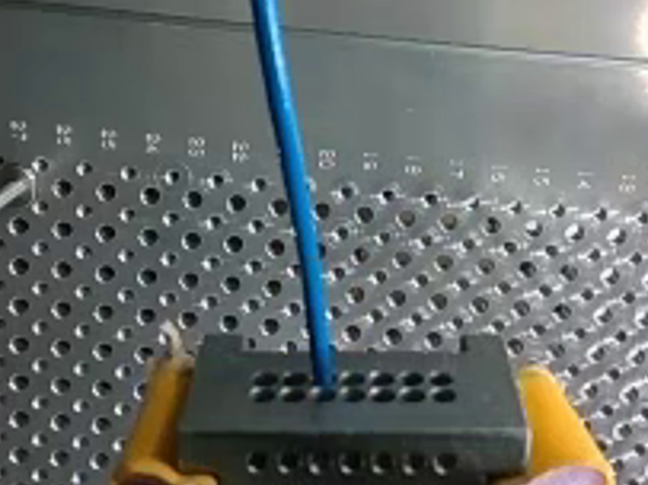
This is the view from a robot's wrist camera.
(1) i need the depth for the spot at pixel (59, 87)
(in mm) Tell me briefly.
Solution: Relative to the camera, the spot at pixel (59, 87) sits at a depth of 434 mm.
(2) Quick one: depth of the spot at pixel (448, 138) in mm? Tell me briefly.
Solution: From the viewpoint of this photo, the spot at pixel (448, 138) is 439 mm away.
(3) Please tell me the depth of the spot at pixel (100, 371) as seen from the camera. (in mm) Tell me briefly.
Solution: Along the camera's viewing axis, the spot at pixel (100, 371) is 473 mm out.
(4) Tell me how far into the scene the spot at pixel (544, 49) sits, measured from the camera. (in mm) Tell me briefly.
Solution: The depth of the spot at pixel (544, 49) is 427 mm.
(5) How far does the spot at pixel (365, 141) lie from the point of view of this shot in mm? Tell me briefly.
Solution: In this image, the depth of the spot at pixel (365, 141) is roughly 439 mm.
